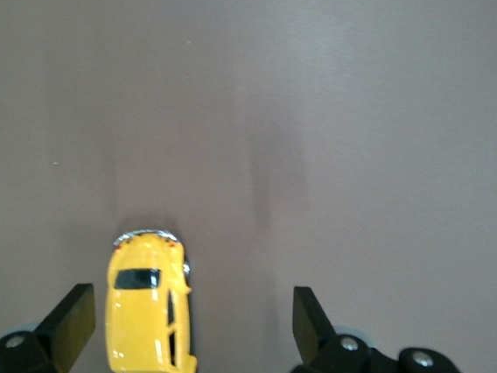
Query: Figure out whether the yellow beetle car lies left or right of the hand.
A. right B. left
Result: B
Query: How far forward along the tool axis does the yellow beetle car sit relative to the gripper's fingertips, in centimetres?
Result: 0.9 cm
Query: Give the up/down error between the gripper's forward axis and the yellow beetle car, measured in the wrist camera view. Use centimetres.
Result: 1.3 cm down
